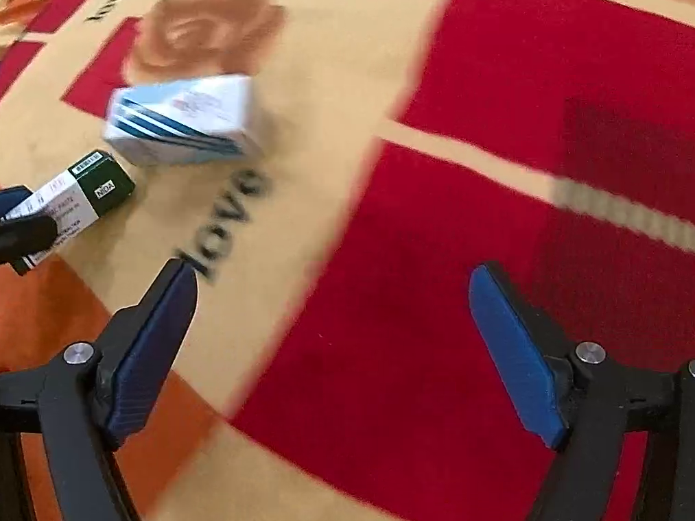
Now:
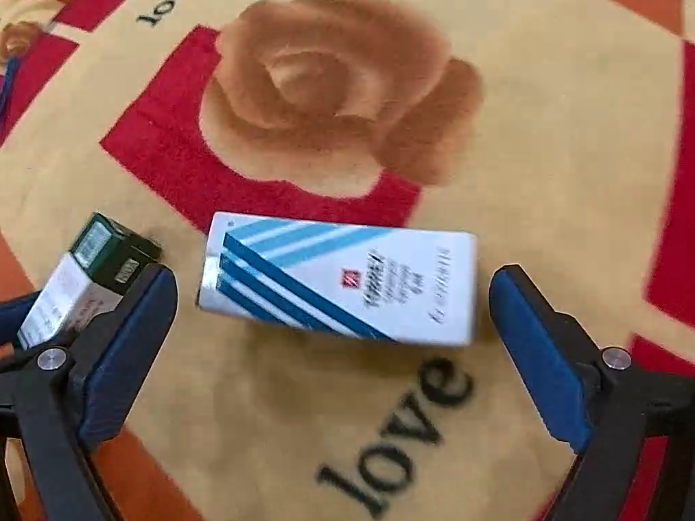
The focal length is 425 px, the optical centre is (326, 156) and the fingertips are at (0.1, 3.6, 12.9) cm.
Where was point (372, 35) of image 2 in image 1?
[229, 2]
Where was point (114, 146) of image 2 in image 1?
[69, 98]
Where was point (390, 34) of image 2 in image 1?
[239, 0]
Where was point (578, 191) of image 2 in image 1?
[343, 64]
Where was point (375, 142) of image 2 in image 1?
[221, 58]
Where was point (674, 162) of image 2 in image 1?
[428, 40]
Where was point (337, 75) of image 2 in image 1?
[206, 28]
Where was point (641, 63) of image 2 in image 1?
out of view
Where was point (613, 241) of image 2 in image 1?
[366, 89]
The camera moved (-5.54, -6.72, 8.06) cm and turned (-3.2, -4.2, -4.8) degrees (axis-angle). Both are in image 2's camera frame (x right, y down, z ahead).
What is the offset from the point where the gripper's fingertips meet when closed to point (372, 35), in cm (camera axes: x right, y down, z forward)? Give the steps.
Match in image 1: (229, 2)
Lens distortion: too large to triangulate
Depth by eye ≈ 18.0 cm
Right of the camera ≈ 2.0 cm
Down from the camera ≈ -5.3 cm
From the fingertips = (right, down, depth) - fingertips = (2.0, -5.3, 18.0) - (0.1, 3.6, 12.9) = (1.9, -8.9, 5.1) cm
Between the fingers? no
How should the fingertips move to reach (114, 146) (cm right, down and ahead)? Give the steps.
Match in image 1: (69, 98)
Lens distortion: too large to triangulate
Depth by eye ≈ 19.4 cm
Right of the camera ≈ -10.6 cm
Down from the camera ≈ -0.5 cm
From the fingertips = (right, down, depth) - fingertips = (-10.6, -0.5, 19.4) - (0.1, 3.6, 12.9) = (-10.7, -4.1, 6.5) cm
Between the fingers? no
